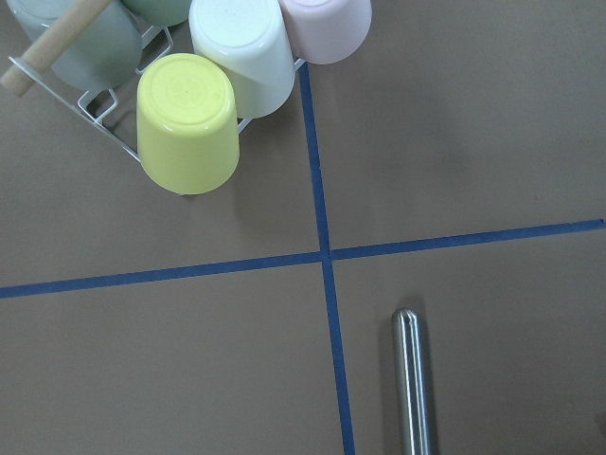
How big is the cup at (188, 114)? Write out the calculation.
Real span ≈ 9.6 cm
Endpoints: (188, 54), (188, 193)
Span in pixels = 193 − 54 = 139 px
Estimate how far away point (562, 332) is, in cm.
40.4
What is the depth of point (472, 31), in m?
0.433
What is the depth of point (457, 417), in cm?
39.7
